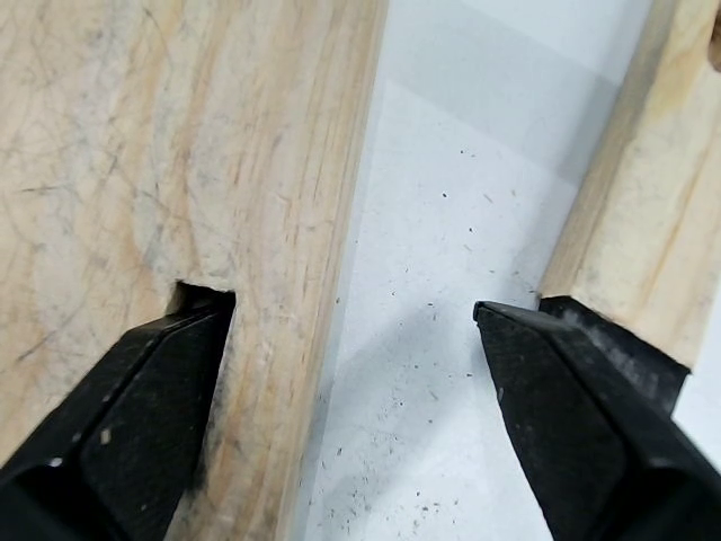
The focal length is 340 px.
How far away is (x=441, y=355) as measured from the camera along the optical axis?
10.6cm

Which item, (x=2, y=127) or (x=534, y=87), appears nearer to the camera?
(x=2, y=127)

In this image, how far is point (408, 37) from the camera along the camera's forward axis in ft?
0.401

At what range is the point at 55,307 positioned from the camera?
0.085 meters

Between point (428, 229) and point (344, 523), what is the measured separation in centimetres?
9.2

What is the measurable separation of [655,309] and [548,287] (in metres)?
0.025

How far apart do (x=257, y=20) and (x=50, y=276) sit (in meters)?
0.088

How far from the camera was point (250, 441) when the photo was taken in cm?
7.6

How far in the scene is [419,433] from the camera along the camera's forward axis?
10.3 cm

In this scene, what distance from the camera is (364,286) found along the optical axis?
0.355 ft

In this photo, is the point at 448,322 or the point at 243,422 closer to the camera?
the point at 243,422

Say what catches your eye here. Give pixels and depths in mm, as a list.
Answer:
- loose leg (642, 225): 92 mm
- board (134, 145): 88 mm

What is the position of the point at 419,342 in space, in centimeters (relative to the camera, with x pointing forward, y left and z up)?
(10.7, -1.9, -1.6)

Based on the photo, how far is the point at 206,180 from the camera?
87 mm

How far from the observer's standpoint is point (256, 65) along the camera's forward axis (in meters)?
0.094

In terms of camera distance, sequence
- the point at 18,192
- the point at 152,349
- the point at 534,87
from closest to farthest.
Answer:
the point at 152,349
the point at 18,192
the point at 534,87

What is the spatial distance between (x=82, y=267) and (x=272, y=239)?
0.049 meters

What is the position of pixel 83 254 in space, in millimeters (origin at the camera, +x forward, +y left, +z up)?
(87, 69, 9)
